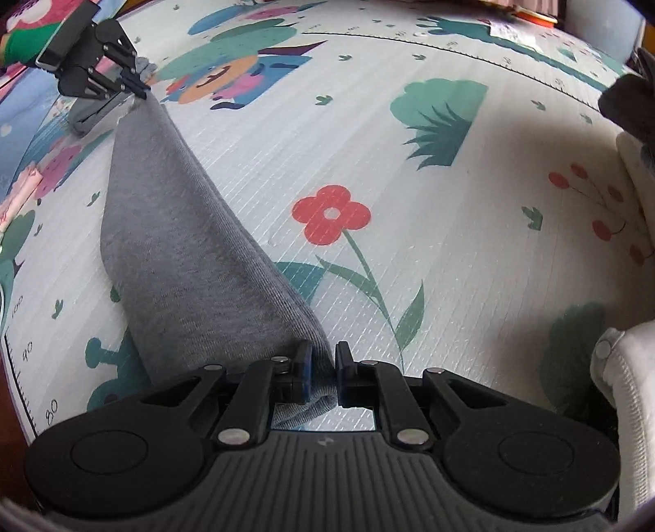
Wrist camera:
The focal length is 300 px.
is point (240,105) behind point (217,337) depth-wise
Return a boolean.
true
Now determine: point (424,358) or point (520,143), which is farther from the camera?
point (520,143)
Which one is deeper in the image, point (337,124) or point (400,205)?
point (337,124)
Camera-to-point (95,282) range? Roughly is fine.
10 in
Any idea how far point (217,337) is from point (95,282)? Roughly is fine.
8 in
